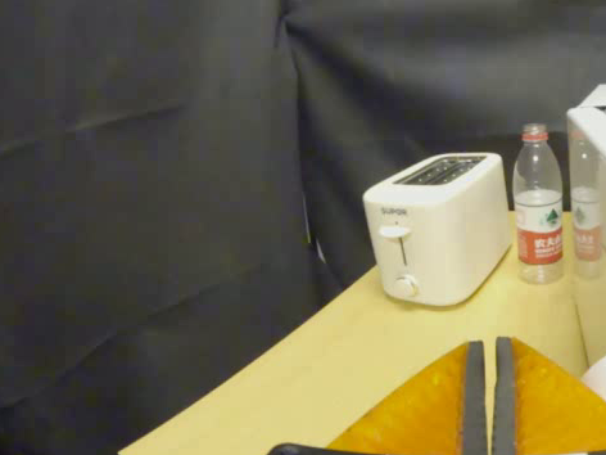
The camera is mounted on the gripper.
### Can you tell me which is farther away, the spot at <275, 97> or the spot at <423, 294>?
The spot at <275, 97>

### Depth reading at the spot at <150, 248>, in m?
0.752 m

### Which is the far one, the spot at <306, 45> or the spot at <338, 384>?
The spot at <306, 45>

### camera to the spot at <402, 26> distance pls
Use m.
0.719 m

### The spot at <360, 188> — depth, in m?
0.954 m

### What is the direct line distance between the spot at <338, 384> and the spot at <360, 188>, in m?
0.611 m

